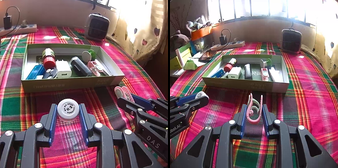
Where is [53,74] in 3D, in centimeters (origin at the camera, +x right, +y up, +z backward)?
(-5.9, 1.8, -18.6)

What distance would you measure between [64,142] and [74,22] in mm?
644

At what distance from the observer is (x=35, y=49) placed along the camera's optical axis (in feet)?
0.810

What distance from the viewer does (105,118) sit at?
182 millimetres

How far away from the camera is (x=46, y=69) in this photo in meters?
0.214

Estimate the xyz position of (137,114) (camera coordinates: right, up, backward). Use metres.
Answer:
(0.076, -0.042, -0.119)

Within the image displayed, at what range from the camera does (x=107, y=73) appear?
267 millimetres

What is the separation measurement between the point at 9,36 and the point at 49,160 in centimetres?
48.4

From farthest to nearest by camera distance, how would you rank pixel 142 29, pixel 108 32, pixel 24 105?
1. pixel 108 32
2. pixel 142 29
3. pixel 24 105

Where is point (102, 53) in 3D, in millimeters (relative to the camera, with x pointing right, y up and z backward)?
(65, 104, -320)

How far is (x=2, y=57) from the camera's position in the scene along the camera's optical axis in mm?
210

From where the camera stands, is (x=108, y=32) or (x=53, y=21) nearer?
(x=53, y=21)

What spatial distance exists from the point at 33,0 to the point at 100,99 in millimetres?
621

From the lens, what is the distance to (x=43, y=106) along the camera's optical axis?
0.530 ft

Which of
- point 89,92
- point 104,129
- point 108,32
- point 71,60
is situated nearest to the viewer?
point 104,129

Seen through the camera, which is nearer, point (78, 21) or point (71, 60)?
point (71, 60)

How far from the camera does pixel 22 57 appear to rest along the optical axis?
23.4cm

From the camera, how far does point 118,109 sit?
0.209 meters

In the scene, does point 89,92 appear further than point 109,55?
No

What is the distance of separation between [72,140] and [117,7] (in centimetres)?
83.0

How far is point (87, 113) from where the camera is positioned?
0.333 feet

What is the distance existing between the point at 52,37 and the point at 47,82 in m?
0.294

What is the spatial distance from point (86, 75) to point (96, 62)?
0.071 metres
